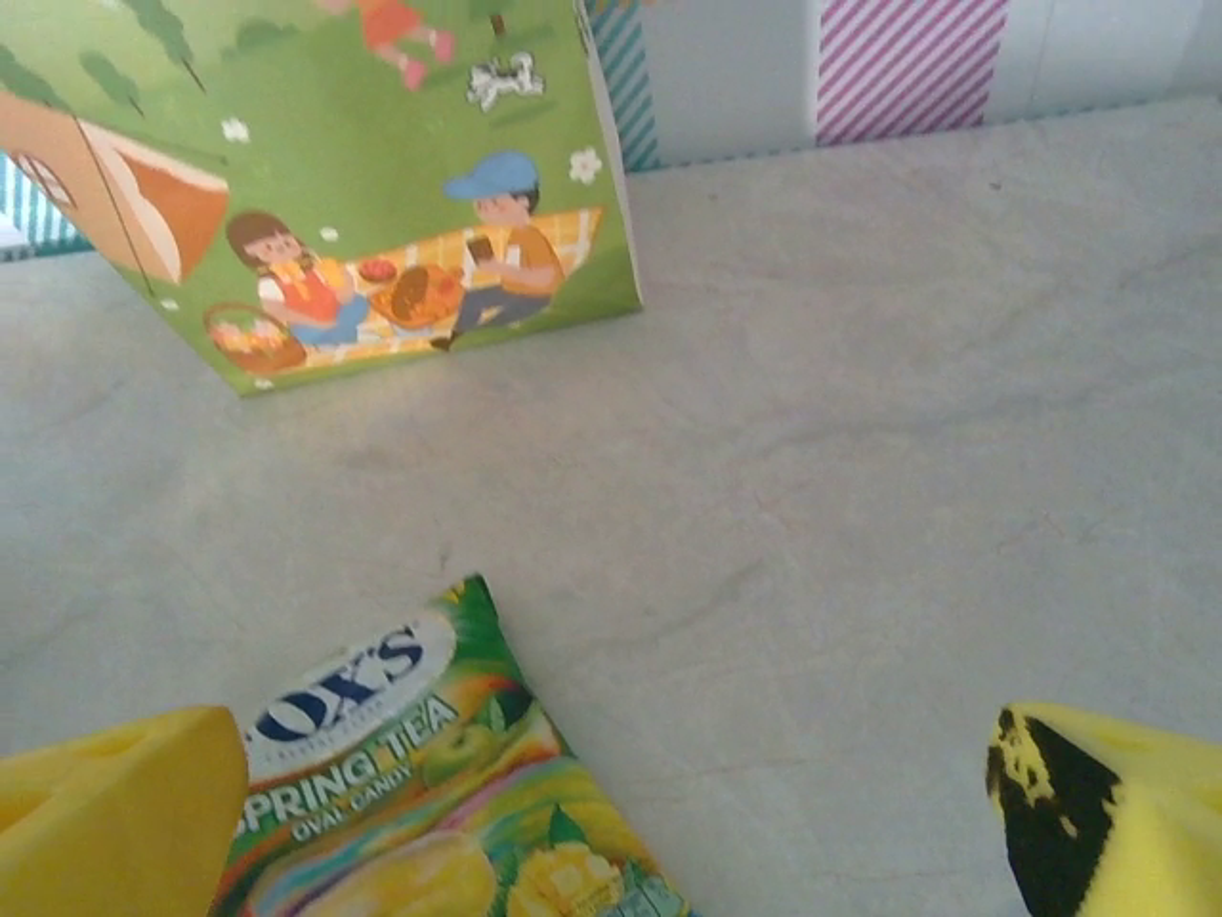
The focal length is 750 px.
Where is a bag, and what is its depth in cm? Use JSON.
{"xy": [337, 186], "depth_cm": 27.7}
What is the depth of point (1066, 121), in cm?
38.1
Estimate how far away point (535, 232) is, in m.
0.309
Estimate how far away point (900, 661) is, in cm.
24.7
